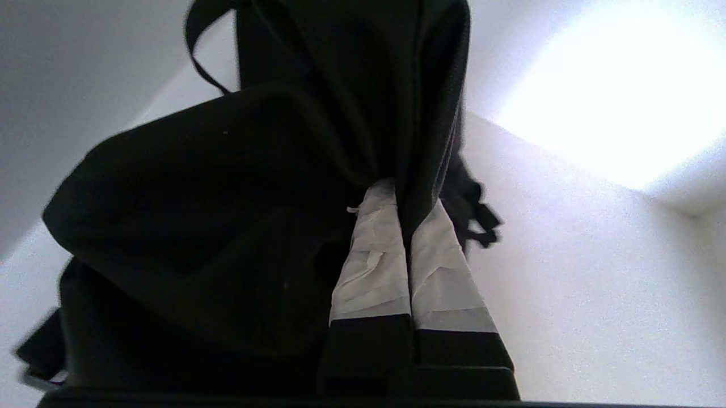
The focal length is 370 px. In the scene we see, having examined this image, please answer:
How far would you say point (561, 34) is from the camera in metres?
0.423

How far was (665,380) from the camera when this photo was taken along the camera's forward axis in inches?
15.39

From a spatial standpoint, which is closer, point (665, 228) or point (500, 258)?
point (500, 258)

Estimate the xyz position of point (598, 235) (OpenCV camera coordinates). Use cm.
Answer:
(31.4, 3.6, 49.0)

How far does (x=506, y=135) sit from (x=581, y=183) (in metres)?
0.135

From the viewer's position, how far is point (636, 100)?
1.553ft

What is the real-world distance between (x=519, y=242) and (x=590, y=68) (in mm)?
237

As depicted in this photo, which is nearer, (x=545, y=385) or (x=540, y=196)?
(x=545, y=385)

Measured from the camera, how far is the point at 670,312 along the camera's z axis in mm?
457

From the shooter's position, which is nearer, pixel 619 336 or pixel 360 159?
pixel 360 159

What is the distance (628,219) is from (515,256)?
0.256 metres

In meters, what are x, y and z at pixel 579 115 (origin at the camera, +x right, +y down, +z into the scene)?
(0.296, -0.129, 0.503)

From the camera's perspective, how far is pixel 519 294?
0.386m

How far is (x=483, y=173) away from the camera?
0.468 meters

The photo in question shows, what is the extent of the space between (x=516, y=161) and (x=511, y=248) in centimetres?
14.8

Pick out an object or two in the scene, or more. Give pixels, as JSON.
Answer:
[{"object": "soft black fabric pouch", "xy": [227, 226]}]

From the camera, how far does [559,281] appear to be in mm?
416

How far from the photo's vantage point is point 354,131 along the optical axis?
0.123 m
